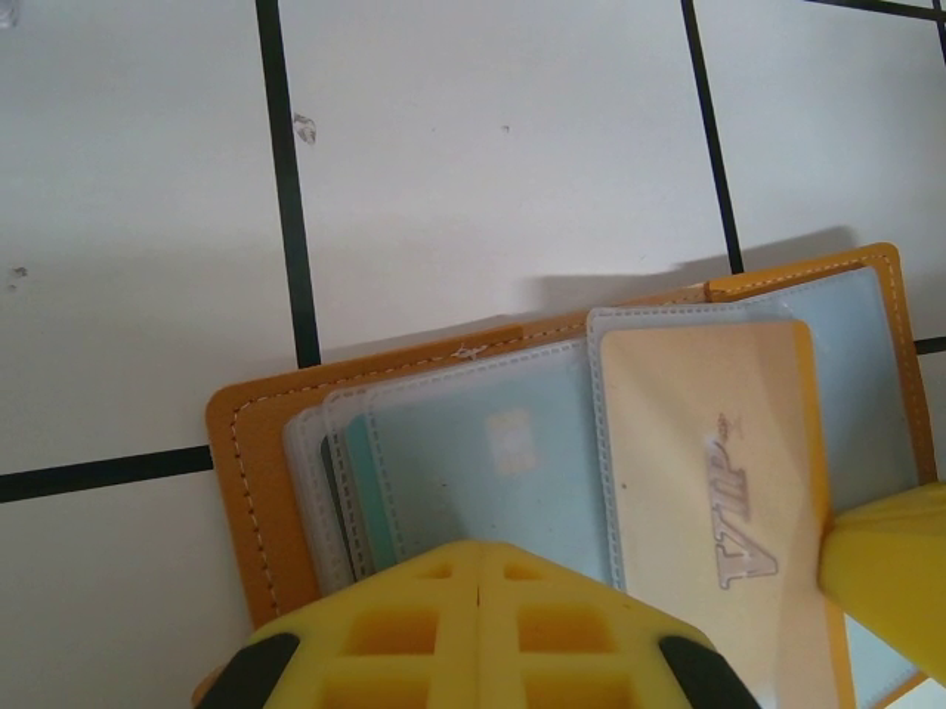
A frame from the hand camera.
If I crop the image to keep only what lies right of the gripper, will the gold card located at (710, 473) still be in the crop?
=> Yes
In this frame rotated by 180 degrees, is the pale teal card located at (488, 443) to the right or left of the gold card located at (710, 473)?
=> Right
